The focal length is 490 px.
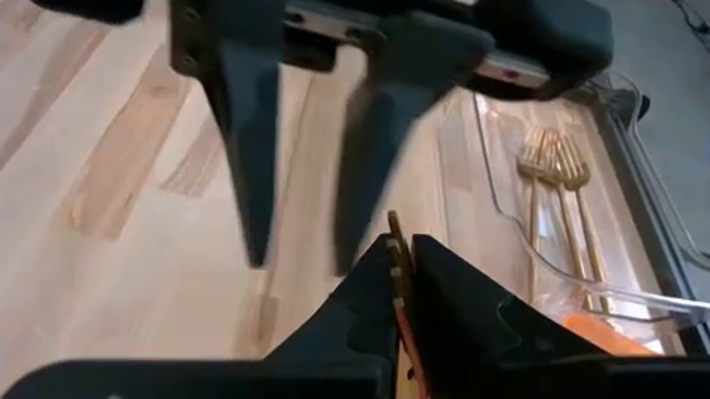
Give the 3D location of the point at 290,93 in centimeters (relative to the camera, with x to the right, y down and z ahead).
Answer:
(-6.1, -10.1, 46.1)

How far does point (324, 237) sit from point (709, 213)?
223.8 cm

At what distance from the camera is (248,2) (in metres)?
0.127

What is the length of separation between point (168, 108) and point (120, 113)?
37 millimetres

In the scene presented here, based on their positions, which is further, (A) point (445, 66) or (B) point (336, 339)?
(A) point (445, 66)

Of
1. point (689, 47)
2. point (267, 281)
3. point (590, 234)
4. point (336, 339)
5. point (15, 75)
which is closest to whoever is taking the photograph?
point (336, 339)

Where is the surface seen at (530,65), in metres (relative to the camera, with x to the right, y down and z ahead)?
(0.064, -0.049, 0.173)

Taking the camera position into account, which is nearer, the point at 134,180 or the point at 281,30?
the point at 281,30

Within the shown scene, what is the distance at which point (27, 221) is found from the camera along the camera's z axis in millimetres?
314

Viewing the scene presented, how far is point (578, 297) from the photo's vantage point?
405 millimetres

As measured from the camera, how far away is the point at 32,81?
38.4cm

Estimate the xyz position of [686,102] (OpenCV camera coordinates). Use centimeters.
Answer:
(183.1, -53.3, 258.9)

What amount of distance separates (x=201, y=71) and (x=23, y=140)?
268 mm

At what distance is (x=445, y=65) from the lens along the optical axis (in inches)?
5.75

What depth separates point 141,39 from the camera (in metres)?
0.450

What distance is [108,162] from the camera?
358mm

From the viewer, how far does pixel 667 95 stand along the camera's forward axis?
2.578 metres

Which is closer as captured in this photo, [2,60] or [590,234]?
[2,60]

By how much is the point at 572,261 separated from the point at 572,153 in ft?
0.446

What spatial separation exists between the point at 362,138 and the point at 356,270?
2.81 inches

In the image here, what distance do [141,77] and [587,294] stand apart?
0.424 m

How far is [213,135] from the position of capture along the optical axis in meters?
0.401

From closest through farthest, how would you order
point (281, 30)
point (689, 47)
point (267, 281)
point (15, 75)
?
point (281, 30) → point (267, 281) → point (15, 75) → point (689, 47)
